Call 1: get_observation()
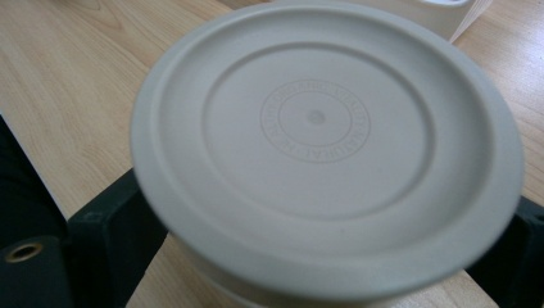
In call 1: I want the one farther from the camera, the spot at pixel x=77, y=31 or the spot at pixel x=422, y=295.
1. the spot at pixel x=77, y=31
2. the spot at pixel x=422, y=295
1

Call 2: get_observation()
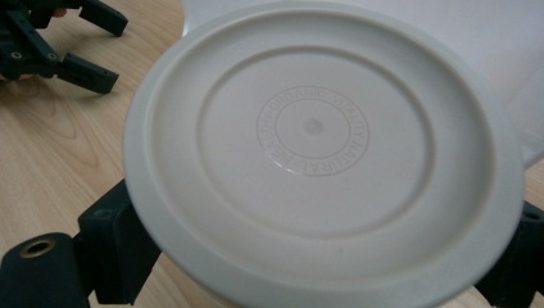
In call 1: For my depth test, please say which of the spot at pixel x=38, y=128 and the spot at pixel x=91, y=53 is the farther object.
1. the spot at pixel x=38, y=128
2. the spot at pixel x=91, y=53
2

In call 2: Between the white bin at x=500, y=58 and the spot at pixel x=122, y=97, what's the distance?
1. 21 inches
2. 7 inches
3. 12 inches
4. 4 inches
3

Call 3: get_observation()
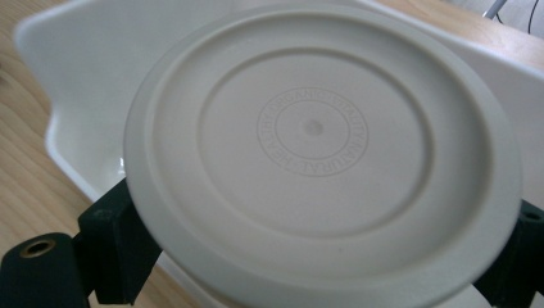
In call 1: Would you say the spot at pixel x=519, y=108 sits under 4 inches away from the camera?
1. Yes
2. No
2

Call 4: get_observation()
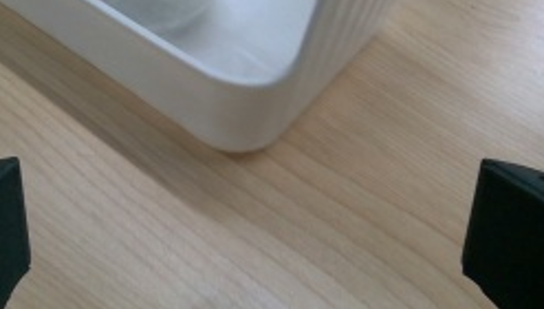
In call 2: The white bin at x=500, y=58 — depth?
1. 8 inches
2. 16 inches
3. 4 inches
1

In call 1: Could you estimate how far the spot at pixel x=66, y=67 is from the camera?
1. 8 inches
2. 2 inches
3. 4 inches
1

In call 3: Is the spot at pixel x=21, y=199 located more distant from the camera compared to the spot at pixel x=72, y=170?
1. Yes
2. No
1

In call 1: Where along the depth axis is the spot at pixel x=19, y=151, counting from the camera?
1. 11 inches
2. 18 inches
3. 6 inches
3

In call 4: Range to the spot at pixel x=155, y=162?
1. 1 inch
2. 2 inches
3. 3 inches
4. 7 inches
4

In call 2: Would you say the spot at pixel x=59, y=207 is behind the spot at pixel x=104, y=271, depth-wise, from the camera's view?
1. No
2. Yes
2

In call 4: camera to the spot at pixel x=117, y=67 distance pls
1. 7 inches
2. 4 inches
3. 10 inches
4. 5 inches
1

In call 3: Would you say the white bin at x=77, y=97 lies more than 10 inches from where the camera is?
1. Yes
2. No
2

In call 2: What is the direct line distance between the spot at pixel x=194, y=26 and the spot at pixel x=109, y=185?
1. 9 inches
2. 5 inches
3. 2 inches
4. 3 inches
2

